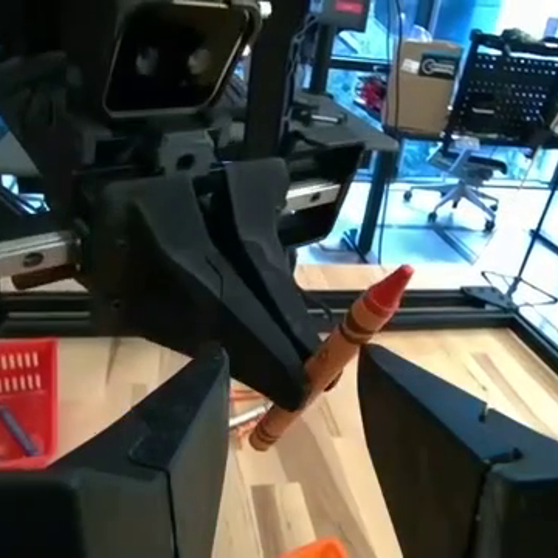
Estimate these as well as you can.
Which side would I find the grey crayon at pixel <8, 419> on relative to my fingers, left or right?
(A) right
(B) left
(B)
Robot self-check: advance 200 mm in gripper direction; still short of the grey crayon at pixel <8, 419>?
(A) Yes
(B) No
(A)
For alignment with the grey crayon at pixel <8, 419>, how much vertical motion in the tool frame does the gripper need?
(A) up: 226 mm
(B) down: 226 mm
(B)
